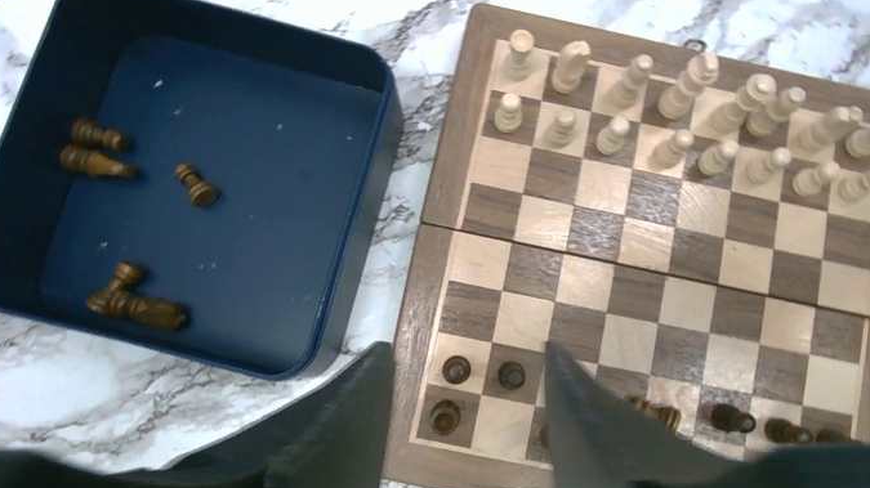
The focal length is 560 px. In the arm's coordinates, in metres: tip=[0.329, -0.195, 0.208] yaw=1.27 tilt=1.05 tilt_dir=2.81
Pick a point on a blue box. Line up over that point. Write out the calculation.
Blue box: pixel (241, 95)
Going straight down, the gripper lands at: (463, 369)
Error right in the image ≈ -0.142 m
Error up in the image ≈ 0.170 m
Image right, in the arm's axes = (cos(yaw), sin(yaw)) = (cos(1.27), sin(1.27)) = (0.296, 0.955)
Image up, in the arm's axes = (-sin(yaw), cos(yaw)) = (-0.955, 0.296)
Move = error right × image right + error up × image up = -0.142 × (0.296, 0.955) + 0.170 × (-0.955, 0.296) = (-0.204, -0.085) m
Goal = tip + move = (0.329, -0.195) + (-0.204, -0.085) = (0.125, -0.280) m
Distance to move = √((-0.204)² + (-0.085)²) = 0.221 m
Lined up before the move (within 0.02 m)? 0.221 ≥ 0.02, so no
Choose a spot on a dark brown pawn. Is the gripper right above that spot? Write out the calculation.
Dark brown pawn: pixel (203, 193)
Going straight down, the gripper lands at: (463, 369)
Error right in the image ≈ -0.155 m
Error up in the image ≈ 0.102 m
Image right, in the arm's axes = (cos(yaw), sin(yaw)) = (cos(1.27), sin(1.27)) = (0.296, 0.955)
Image up, in the arm's axes = (-sin(yaw), cos(yaw)) = (-0.955, 0.296)
Move = error right × image right + error up × image up = -0.155 × (0.296, 0.955) + 0.102 × (-0.955, 0.296) = (-0.143, -0.118) m
Goal = tip + move = (0.329, -0.195) + (-0.143, -0.118) = (0.186, -0.313) m
Distance to move = √((-0.143)² + (-0.118)²) = 0.185 m
Lined up (within 0.02 m)? 0.185 ≥ 0.02, so no
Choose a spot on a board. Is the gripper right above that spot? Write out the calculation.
Board: pixel (723, 231)
Going straight down, the gripper lands at: (463, 369)
Error right in the image ≈ 0.153 m
Error up in the image ≈ 0.081 m
Image right, in the arm's axes = (cos(yaw), sin(yaw)) = (cos(1.27), sin(1.27)) = (0.296, 0.955)
Image up, in the arm's axes = (-sin(yaw), cos(yaw)) = (-0.955, 0.296)
Move = error right × image right + error up × image up = 0.153 × (0.296, 0.955) + 0.081 × (-0.955, 0.296) = (-0.032, 0.170) m
Goal = tip + move = (0.329, -0.195) + (-0.032, 0.170) = (0.297, -0.025) m
Distance to move = √((-0.032)² + 0.170²) = 0.173 m
Lined up (within 0.02 m)? 0.173 ≥ 0.02, so no
